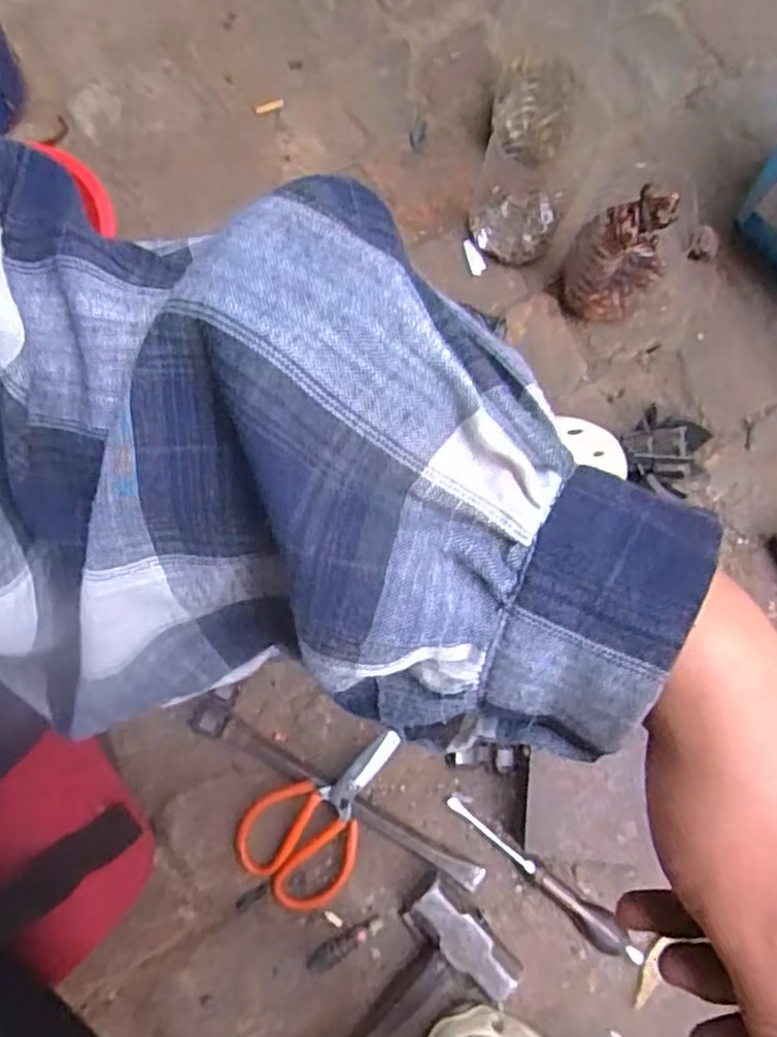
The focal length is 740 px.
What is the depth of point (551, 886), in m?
0.651
